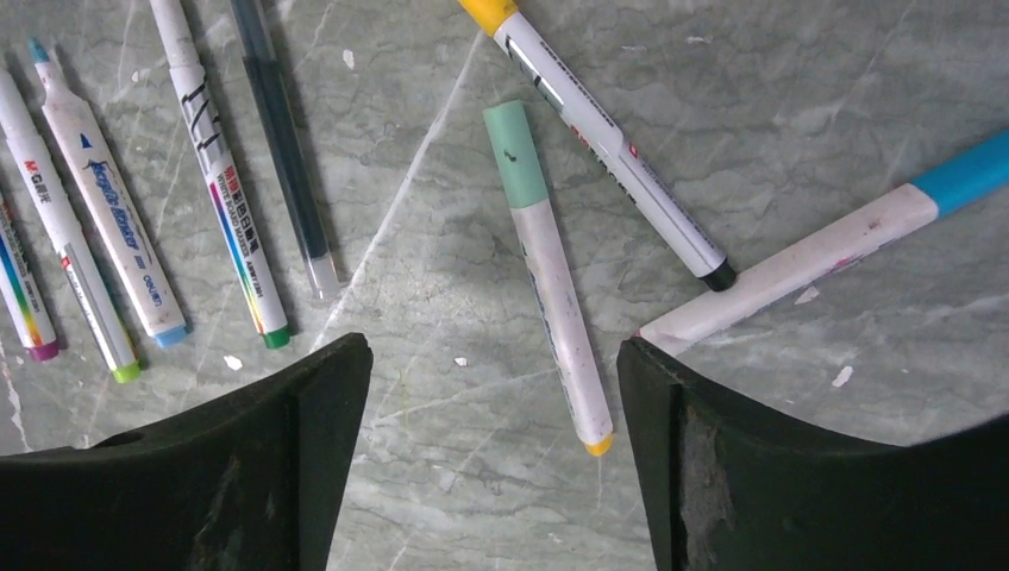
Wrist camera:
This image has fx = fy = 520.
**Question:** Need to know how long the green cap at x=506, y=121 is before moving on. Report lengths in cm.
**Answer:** 3.0

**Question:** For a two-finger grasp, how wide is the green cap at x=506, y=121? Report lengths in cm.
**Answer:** 1.2

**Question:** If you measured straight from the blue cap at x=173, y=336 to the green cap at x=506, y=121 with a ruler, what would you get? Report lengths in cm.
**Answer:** 15.8

